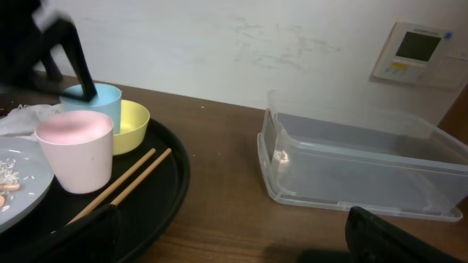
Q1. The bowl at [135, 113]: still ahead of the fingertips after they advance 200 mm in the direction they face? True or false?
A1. True

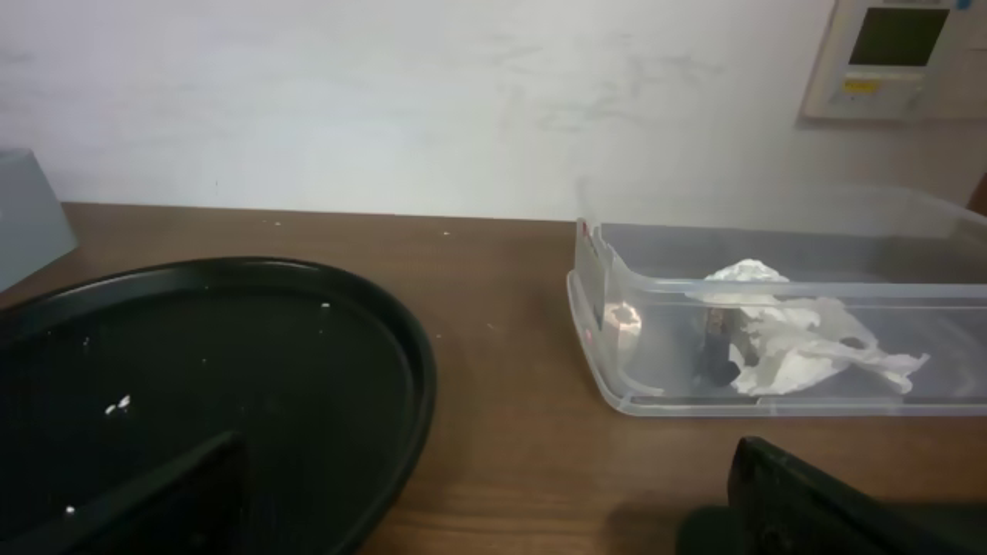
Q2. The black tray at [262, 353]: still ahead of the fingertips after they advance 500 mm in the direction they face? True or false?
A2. False

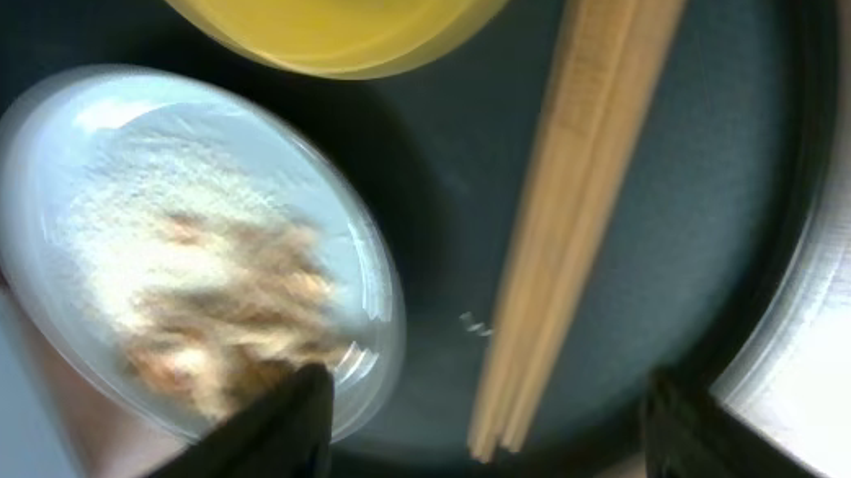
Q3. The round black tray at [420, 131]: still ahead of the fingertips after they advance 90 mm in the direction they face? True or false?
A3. True

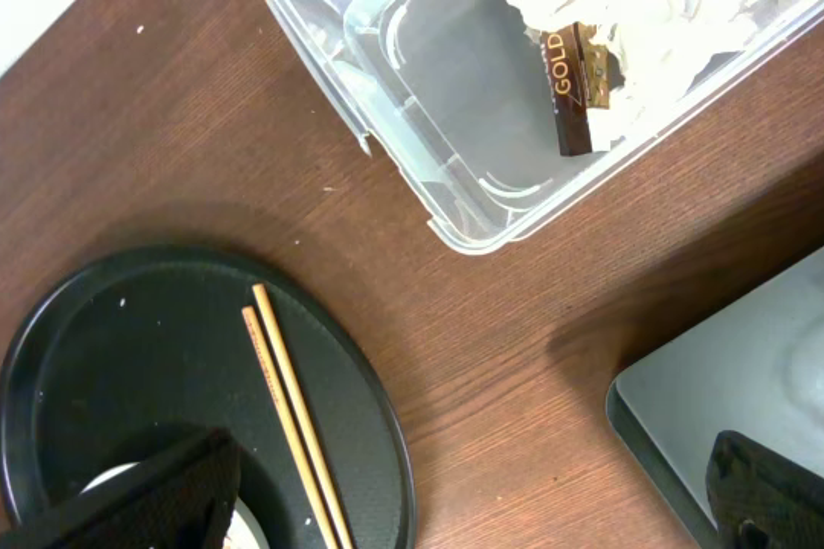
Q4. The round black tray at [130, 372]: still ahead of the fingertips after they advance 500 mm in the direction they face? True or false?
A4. False

